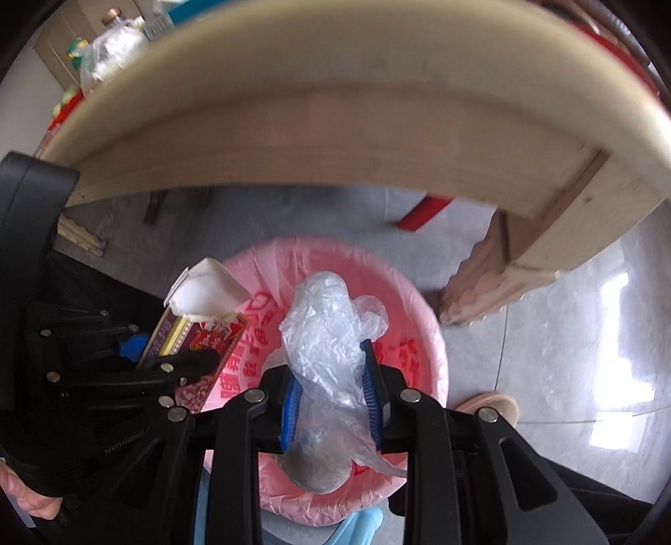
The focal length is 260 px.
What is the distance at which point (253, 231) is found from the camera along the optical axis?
58.0cm

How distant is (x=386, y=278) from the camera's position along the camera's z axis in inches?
8.19

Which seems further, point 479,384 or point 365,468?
point 479,384

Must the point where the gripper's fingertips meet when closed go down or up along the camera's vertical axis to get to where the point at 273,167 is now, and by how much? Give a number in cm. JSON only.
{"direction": "up", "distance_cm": 10.5}

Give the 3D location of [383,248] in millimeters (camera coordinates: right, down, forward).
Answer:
(105, -69, 513)

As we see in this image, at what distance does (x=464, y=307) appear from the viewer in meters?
0.325

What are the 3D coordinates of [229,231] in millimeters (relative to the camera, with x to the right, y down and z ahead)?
(-254, -126, 594)

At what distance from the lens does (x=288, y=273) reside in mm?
263

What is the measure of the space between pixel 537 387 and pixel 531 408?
0.142ft

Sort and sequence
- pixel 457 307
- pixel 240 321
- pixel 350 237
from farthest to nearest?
pixel 350 237, pixel 457 307, pixel 240 321

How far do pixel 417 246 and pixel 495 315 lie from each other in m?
0.214

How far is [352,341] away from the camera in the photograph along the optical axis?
9.6 cm

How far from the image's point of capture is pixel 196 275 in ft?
0.438

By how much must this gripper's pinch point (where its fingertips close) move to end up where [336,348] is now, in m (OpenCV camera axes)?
(0.000, -0.013, -0.040)

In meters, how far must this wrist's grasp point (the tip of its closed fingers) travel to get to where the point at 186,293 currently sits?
0.089

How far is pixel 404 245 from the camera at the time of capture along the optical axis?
19.96 inches

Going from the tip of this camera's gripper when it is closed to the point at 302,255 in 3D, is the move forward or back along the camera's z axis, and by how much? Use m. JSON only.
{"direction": "forward", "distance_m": 0.109}

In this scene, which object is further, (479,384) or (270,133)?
(479,384)

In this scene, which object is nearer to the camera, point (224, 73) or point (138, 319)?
point (224, 73)

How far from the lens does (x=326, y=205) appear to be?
0.567 meters

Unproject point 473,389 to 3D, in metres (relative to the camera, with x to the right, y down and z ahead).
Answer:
(0.264, 0.199, 0.400)

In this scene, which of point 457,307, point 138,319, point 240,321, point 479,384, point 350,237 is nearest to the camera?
point 240,321

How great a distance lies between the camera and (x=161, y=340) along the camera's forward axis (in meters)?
0.121

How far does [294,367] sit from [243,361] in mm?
270

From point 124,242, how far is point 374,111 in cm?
96.0

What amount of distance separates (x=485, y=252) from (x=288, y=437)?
260 mm

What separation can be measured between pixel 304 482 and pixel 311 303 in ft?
0.246
